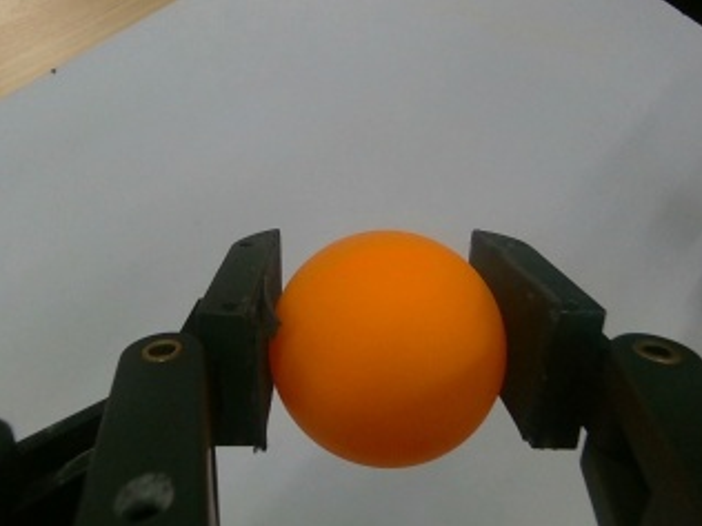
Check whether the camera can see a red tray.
No
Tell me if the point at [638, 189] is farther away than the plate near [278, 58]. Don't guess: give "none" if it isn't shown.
none
